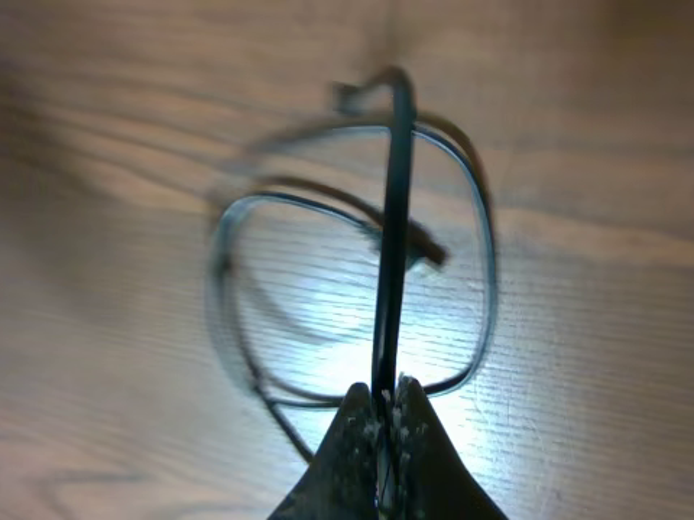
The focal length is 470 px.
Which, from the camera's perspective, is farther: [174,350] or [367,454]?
[174,350]

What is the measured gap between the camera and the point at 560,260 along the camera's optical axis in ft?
0.650

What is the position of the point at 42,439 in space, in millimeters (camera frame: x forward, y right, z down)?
(335, -209, 124)

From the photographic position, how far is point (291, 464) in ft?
0.898

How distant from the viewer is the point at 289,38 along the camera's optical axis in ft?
0.686

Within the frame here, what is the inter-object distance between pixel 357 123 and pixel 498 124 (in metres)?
0.061

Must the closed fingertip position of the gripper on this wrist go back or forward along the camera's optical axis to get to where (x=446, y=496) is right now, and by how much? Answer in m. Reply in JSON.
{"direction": "back", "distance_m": 0.038}

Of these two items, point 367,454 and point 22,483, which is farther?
point 22,483

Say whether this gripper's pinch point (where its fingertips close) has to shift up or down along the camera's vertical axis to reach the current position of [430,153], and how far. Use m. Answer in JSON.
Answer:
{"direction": "up", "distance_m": 0.081}

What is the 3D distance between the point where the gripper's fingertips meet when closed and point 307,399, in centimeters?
17.1

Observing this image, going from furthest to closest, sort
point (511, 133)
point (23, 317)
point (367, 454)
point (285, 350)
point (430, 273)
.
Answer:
point (23, 317), point (285, 350), point (430, 273), point (511, 133), point (367, 454)

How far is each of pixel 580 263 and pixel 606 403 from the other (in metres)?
0.068

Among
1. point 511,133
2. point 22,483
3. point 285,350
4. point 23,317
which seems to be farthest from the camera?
point 22,483

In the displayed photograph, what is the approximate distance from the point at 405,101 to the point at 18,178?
229mm

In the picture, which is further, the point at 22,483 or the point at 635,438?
the point at 22,483

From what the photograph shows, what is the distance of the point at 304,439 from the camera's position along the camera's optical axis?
26.6 cm

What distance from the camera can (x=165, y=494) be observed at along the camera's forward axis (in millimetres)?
312

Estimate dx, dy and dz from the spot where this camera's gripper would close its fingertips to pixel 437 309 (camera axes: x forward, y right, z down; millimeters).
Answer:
(127, 38, -11)

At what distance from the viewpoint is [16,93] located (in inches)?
10.34

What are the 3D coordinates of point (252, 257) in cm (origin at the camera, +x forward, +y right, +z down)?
(24.5, -4.8, -0.1)

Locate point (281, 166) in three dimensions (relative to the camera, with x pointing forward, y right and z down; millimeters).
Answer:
(227, -31, -45)

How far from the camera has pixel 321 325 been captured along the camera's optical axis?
243mm

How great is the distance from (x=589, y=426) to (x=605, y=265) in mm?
79

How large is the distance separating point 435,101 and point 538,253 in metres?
0.079

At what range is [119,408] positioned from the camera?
304 millimetres

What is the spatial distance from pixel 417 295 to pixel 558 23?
0.419 feet

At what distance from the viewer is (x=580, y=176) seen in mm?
187
